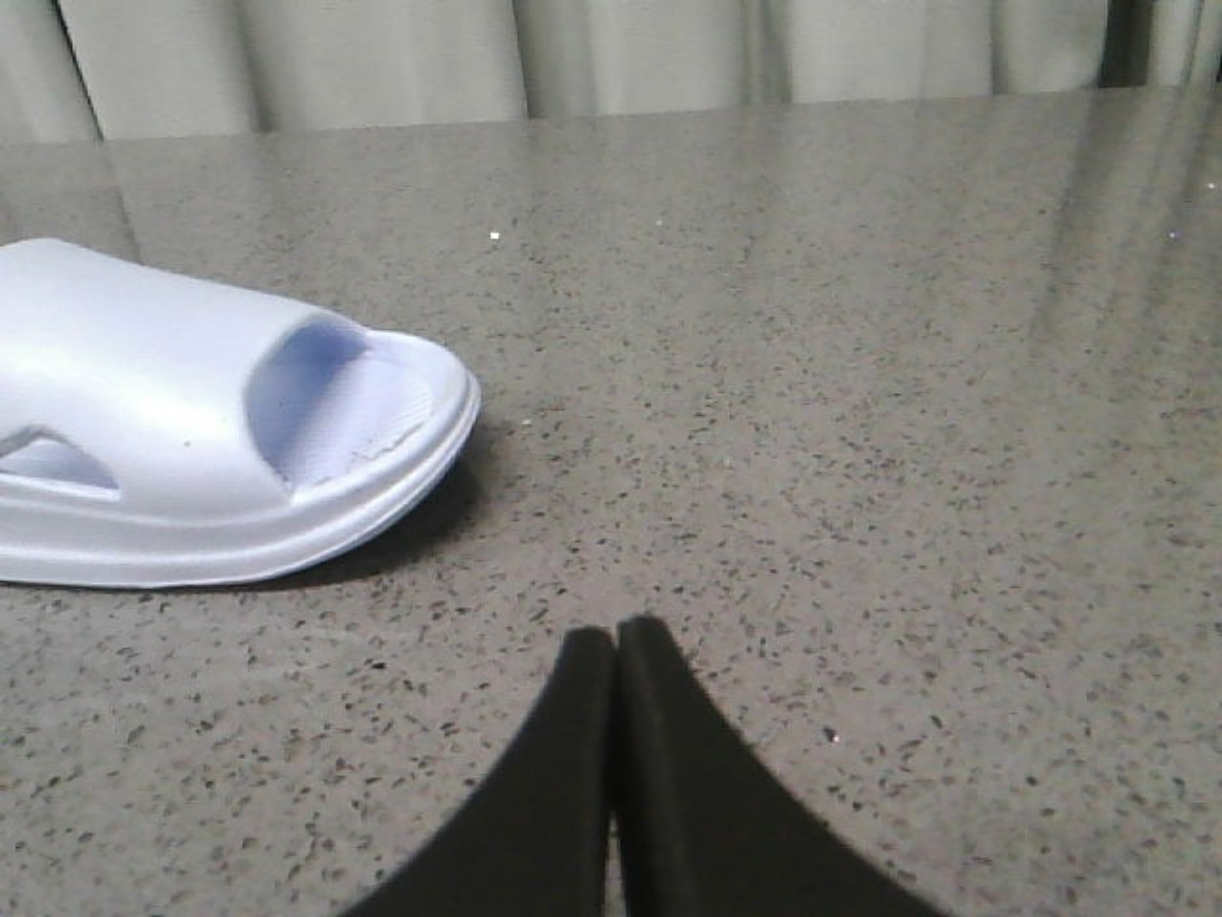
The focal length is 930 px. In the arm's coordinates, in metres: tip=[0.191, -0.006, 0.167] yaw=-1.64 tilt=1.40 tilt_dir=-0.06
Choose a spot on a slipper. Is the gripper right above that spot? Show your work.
Slipper: pixel (201, 430)
Spot straight below the gripper: below the picture
Offset right in the picture ≈ -0.092 m
Offset up in the picture ≈ 0.096 m
Picture right, in the arm's axes = (cos(yaw), sin(yaw)) = (cos(-1.64), sin(-1.64)) = (-0.069, -0.998)
Picture up, in the arm's axes = (-sin(yaw), cos(yaw)) = (0.998, -0.069)
Move = offset right × picture right + offset up × picture up = -0.092 × (-0.069, -0.998) + 0.096 × (0.998, -0.069) = (0.102, 0.085) m
Goal = tip + move = (0.191, -0.006) + (0.102, 0.085) = (0.293, 0.079) m
Length of the move = √(0.102² + 0.085²) = 0.133 m
Lined up (within 0.02 m)? 0.133 ≥ 0.02, so no
